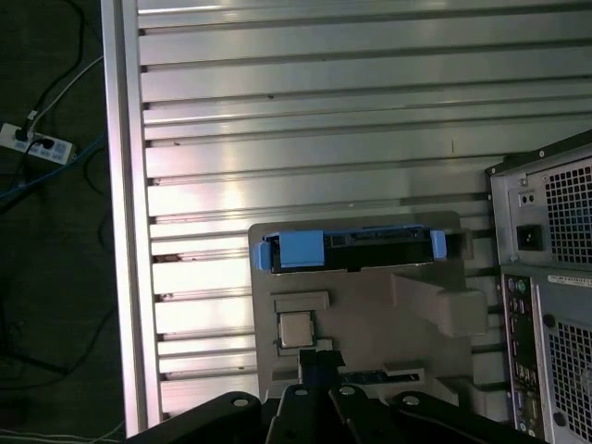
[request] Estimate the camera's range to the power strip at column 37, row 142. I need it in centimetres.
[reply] 118.6
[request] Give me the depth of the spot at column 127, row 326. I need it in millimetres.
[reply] 370
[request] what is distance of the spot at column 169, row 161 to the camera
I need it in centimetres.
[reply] 38.1
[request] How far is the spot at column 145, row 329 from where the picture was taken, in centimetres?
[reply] 37.2
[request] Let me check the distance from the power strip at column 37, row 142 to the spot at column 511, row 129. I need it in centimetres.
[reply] 134.5
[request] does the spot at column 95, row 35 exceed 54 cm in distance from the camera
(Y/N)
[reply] Y
